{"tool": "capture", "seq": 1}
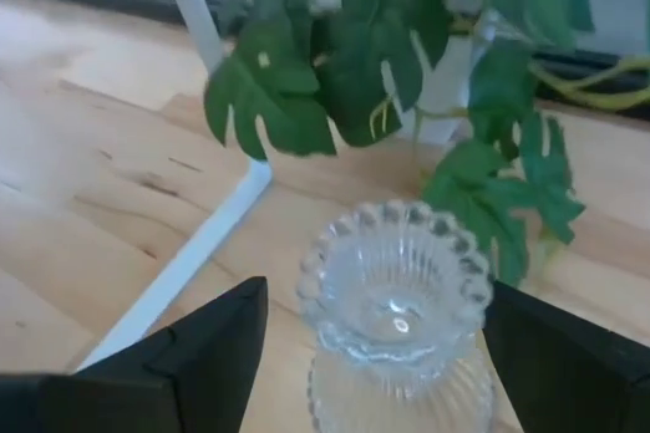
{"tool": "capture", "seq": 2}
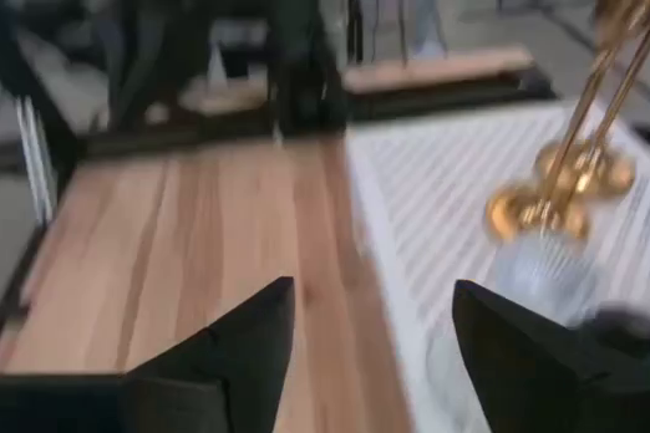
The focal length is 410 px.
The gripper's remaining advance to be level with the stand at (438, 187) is 199 mm.
